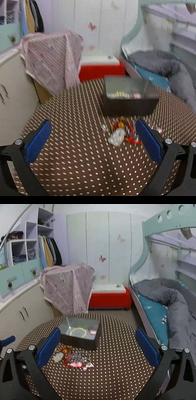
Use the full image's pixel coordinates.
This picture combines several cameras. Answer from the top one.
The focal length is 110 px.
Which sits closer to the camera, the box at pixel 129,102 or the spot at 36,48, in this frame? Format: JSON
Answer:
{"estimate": "box at pixel 129,102"}
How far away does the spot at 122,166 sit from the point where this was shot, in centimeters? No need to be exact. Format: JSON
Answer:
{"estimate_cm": 17}
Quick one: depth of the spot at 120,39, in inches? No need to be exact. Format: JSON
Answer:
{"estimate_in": 59}
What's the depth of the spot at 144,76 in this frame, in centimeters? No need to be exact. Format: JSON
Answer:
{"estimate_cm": 106}
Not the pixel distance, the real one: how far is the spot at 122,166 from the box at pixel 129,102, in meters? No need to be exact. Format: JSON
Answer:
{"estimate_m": 0.14}
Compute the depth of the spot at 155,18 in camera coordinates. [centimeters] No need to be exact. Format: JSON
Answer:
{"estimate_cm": 125}
